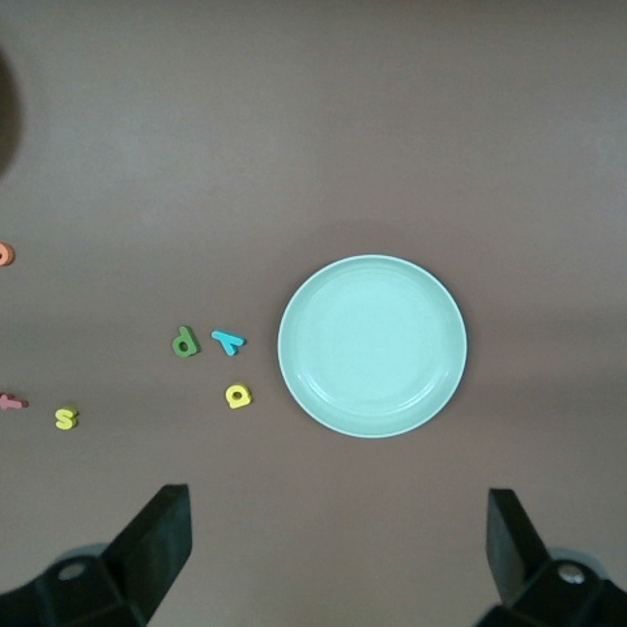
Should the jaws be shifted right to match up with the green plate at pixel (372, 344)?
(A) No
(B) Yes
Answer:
B
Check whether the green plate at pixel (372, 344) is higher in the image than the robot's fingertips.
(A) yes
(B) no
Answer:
A
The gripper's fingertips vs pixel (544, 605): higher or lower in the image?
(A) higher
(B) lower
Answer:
A
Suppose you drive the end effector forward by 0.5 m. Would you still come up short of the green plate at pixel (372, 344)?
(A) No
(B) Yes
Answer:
A
